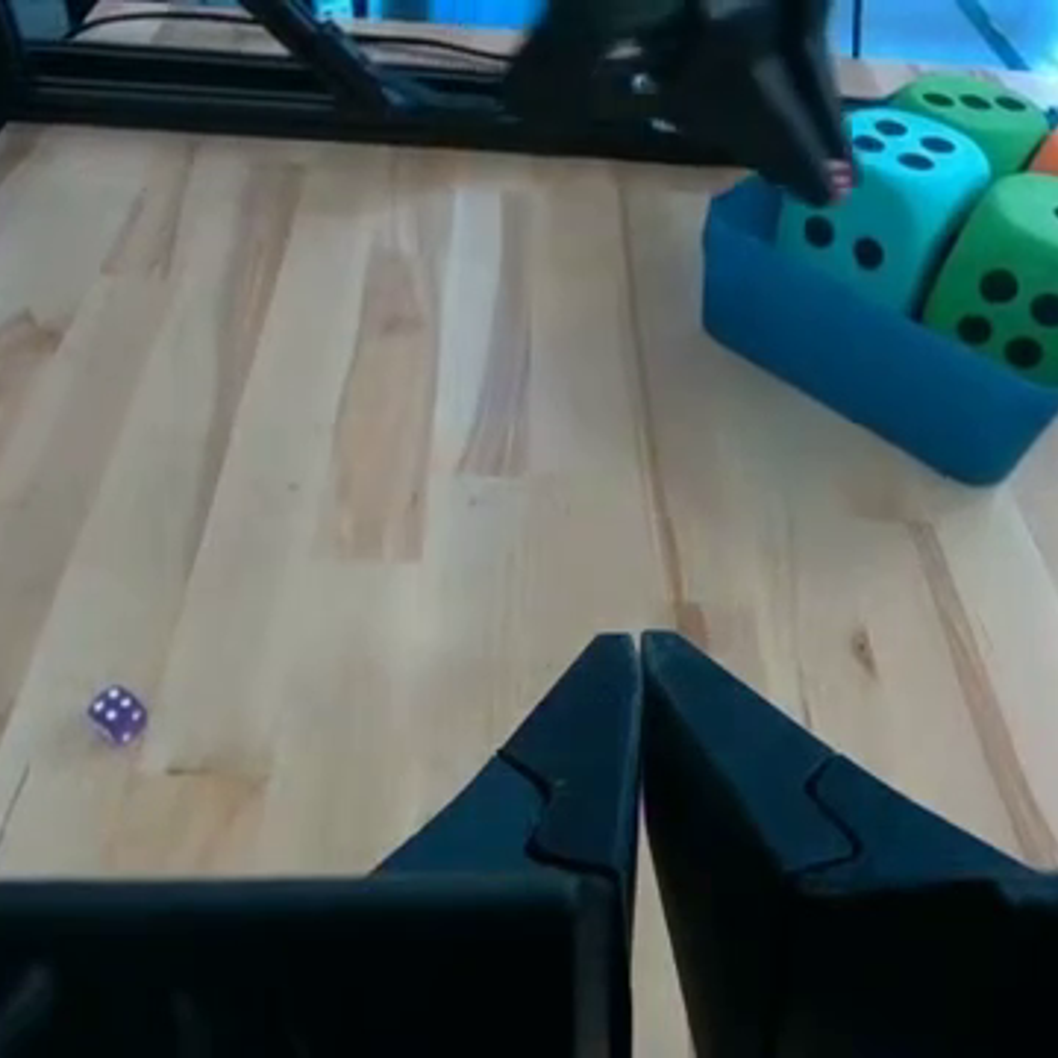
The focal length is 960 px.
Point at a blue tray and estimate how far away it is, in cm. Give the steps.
Position in the image: (886, 371)
Edges: (703, 235), (1022, 451)
Span in the image = √((1022 − 703)² + (451 − 235)²) = 385 px
True span ≈ 17.4 cm
Depth = focal length × true span / span in the image = 960 × 17.4 / 385 = 43.4 cm
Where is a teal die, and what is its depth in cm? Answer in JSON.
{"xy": [874, 236], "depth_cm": 46.5}
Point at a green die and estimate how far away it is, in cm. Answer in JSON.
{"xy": [1044, 268], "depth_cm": 42.7}
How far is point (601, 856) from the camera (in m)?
0.060
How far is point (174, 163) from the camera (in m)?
0.562
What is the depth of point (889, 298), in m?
0.476
